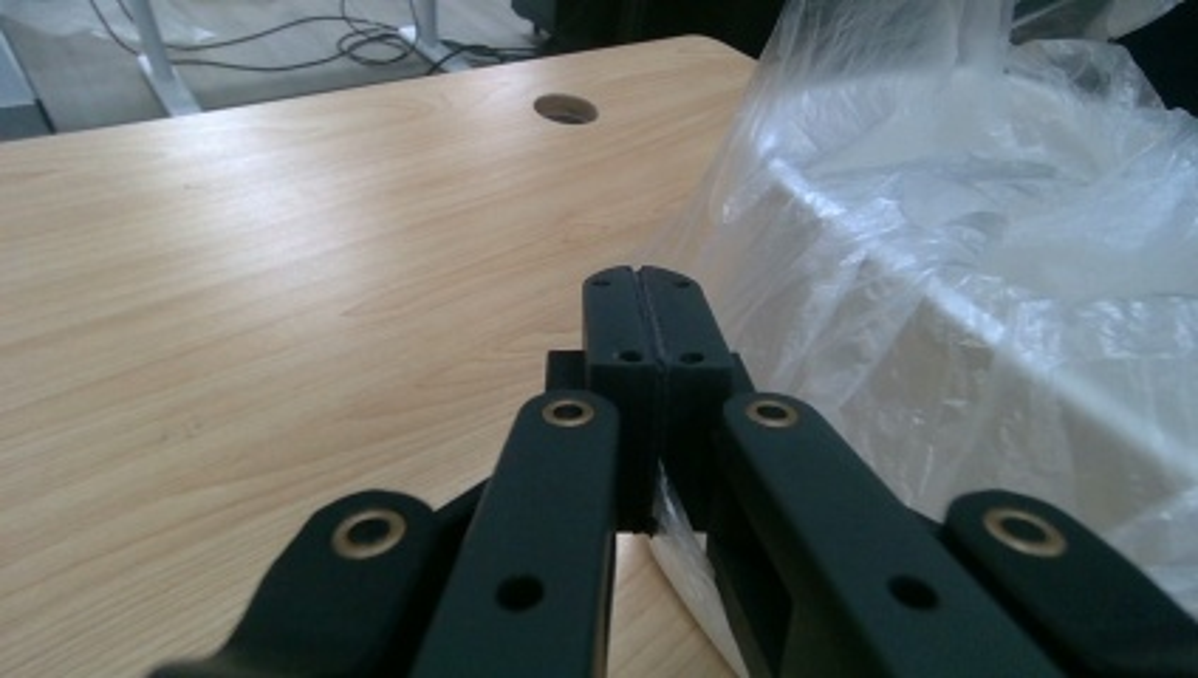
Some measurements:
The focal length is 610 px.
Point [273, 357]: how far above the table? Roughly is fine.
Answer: 0 centimetres
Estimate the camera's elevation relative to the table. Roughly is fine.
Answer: 21 centimetres
